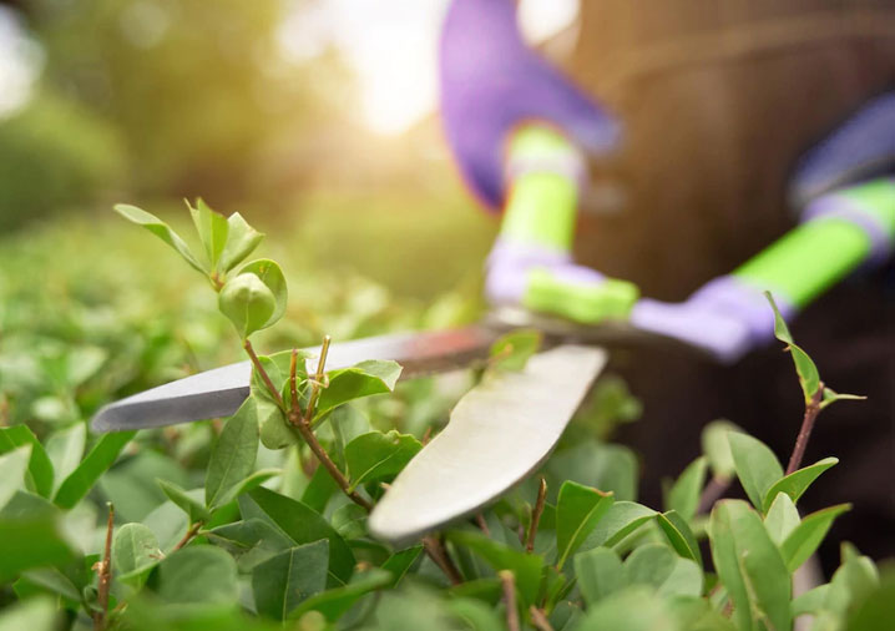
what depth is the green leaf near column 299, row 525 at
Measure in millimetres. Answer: approx. 362 millimeters
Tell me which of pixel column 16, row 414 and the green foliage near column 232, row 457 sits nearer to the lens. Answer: the green foliage near column 232, row 457
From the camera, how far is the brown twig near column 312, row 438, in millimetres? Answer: approx. 362 millimeters
